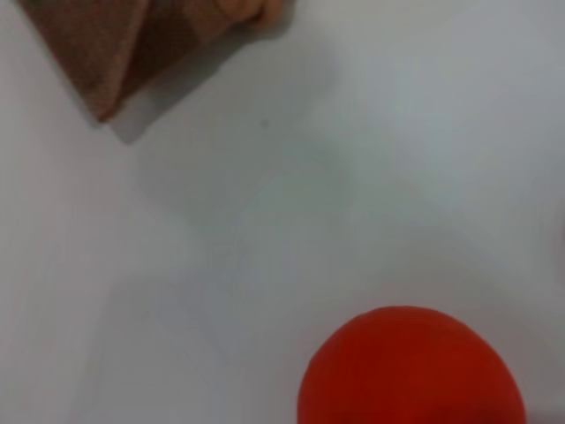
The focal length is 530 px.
Relative to the camera, the point at (273, 75) sits at a depth of 27 cm.
From the lens, the point at (49, 103) is about 29 cm away.
The distance from the camera to the point at (267, 74) comes out to 27 cm.
Relative to the camera, the point at (14, 255) sits at a depth of 27 cm.
The picture puts the point at (217, 37) at a depth of 28 cm.
